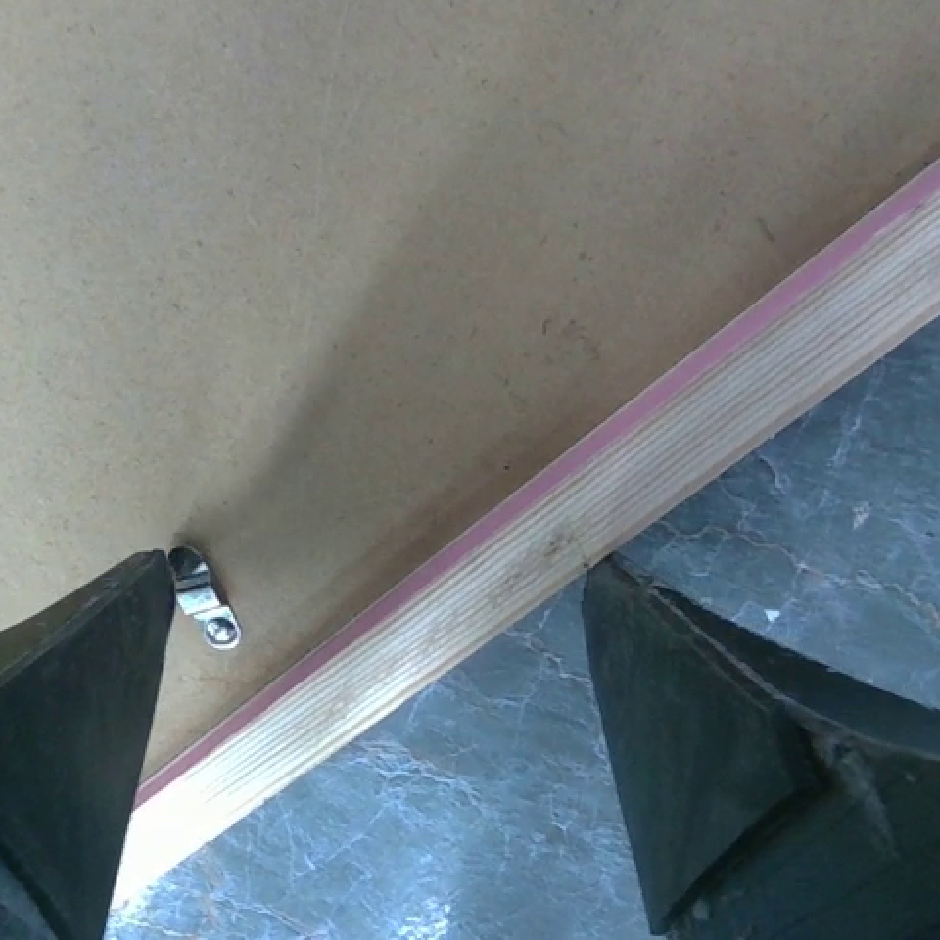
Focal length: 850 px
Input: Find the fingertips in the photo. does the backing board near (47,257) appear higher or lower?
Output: higher
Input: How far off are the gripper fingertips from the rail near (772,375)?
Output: 0.072 metres
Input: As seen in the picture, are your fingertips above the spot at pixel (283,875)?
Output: yes
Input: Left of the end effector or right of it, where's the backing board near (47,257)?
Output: left
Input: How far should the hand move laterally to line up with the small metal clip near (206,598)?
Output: 0.032 metres to the left
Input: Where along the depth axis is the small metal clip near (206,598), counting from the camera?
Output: 0.161 metres
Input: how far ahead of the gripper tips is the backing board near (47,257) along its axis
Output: 0.034 metres
